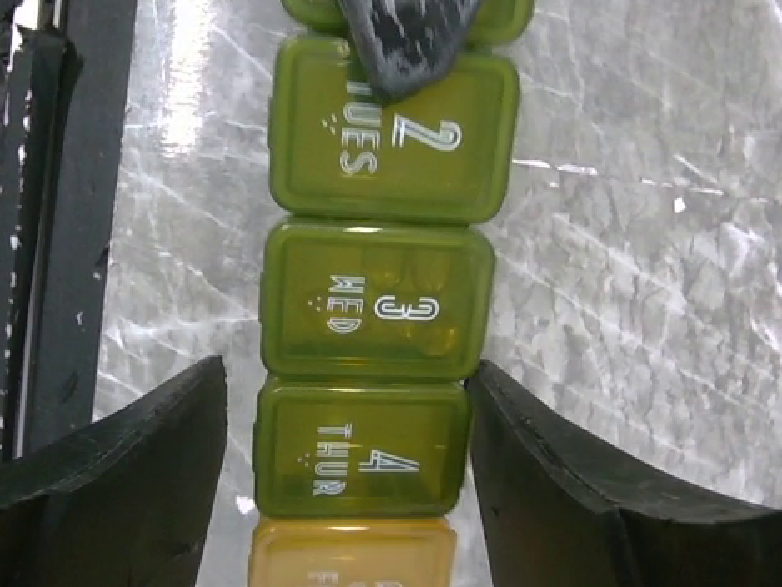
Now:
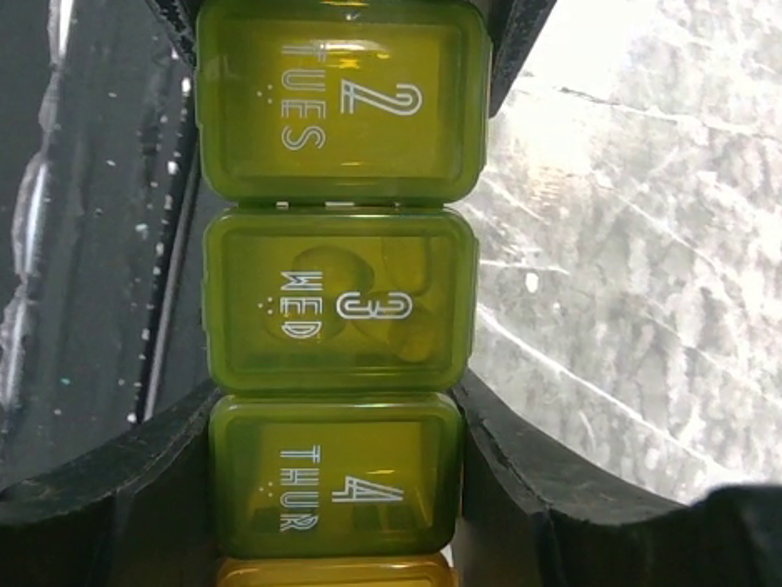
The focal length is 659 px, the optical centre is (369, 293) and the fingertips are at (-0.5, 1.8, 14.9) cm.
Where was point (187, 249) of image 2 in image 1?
[42, 324]
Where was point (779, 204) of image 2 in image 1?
[627, 240]
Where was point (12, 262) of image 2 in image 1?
out of view
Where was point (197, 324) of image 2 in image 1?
[64, 398]
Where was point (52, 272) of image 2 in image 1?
out of view
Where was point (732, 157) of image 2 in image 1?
[582, 198]
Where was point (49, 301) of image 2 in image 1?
out of view
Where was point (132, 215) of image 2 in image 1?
out of view
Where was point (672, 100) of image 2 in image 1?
[523, 146]
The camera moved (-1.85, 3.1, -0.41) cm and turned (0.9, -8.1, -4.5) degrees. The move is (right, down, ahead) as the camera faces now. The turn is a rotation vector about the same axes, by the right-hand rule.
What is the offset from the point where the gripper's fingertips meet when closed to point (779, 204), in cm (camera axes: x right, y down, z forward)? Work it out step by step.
Same point in image 1: (627, 240)
Lens distortion: small
With the camera's turn undone = (627, 240) rotated by (-0.9, 8.1, 4.5) degrees = (744, 273)
Disparity in y = 273 - 204 = 69 px
Pixels from centre = 273 - 293 = -20 px
Depth = (focal length * move down - pixels from centre * move ahead) / disparity = (659 * 3.1 - (-20) * (-0.41)) / 69 = (2042.9 - 8.2) / 69 = 2034.7 / 69 = 29.5 cm
Right of the camera ~ 18.6 cm
Down from the camera ~ -4.0 cm
From the fingertips = (right, down, depth) - fingertips = (18.6, -4.0, 29.5) - (-0.5, 1.8, 14.9) = (19.1, -5.8, 14.6) cm
Between the fingers? no
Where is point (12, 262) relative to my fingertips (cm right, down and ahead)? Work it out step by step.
Same point in image 1: out of view, so can't triangulate
Depth ~ 31.1 cm
Right of the camera ~ -17.0 cm
Down from the camera ~ -1.5 cm
From the fingertips = (right, down, depth) - fingertips = (-17.0, -1.5, 31.1) - (-0.5, 1.8, 14.9) = (-16.5, -3.3, 16.2) cm
Between the fingers? no
